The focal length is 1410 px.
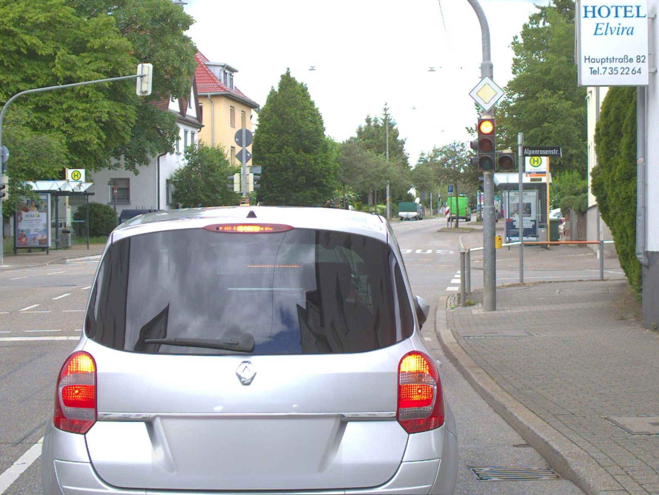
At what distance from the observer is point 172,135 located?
7638cm

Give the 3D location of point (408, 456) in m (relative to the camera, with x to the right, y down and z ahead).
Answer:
(0.29, 0.77, 5.28)

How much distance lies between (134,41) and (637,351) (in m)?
51.5

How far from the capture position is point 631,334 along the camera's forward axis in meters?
17.0

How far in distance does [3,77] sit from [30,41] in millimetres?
2255

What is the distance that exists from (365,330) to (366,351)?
8cm

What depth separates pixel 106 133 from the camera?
62.5m

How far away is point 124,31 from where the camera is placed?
64720 millimetres

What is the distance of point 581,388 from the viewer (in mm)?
11976

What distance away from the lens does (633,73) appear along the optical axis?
16543 millimetres

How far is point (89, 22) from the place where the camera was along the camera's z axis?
213 feet

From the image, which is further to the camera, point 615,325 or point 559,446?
point 615,325

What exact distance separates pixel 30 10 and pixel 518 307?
4468 centimetres

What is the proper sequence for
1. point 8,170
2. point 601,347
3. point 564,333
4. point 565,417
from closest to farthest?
point 565,417 → point 601,347 → point 564,333 → point 8,170

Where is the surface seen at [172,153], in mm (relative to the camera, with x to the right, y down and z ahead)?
(-8850, -5242, 79469)

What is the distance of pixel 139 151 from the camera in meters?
69.4

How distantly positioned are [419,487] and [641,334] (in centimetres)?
1211

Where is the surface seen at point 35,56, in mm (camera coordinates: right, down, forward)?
(-13882, -8954, 66529)

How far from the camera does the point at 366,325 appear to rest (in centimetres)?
541

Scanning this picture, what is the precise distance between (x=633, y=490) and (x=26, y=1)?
60160mm

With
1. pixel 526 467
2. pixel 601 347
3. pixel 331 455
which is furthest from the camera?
pixel 601 347

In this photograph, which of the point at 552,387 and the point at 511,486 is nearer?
the point at 511,486
